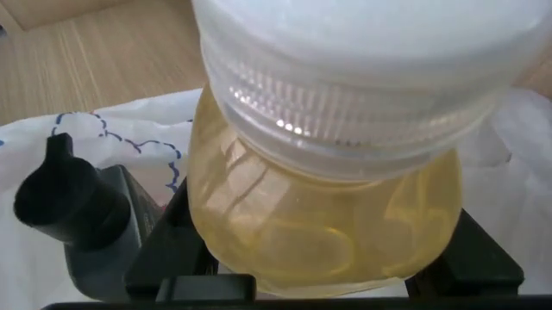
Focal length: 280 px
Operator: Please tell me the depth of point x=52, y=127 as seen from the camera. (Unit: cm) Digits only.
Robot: 14.0
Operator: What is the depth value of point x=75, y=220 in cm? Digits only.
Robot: 10.3
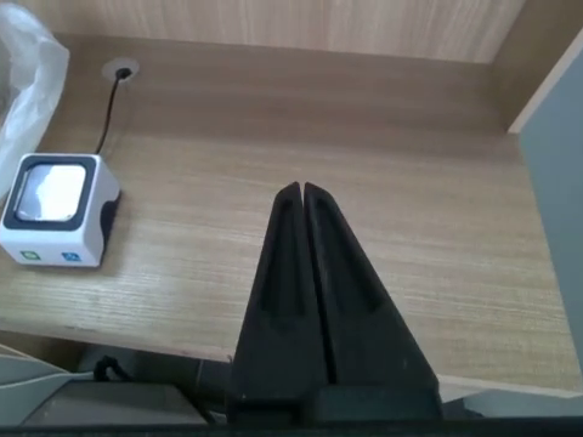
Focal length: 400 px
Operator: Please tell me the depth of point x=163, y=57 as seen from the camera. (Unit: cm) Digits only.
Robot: 62.8
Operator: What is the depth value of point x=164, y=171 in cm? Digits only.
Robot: 50.2
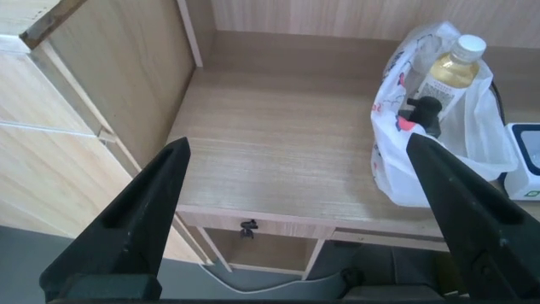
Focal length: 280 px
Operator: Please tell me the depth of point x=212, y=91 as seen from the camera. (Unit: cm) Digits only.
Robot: 59.1
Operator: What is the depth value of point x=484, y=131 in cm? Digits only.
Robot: 45.6
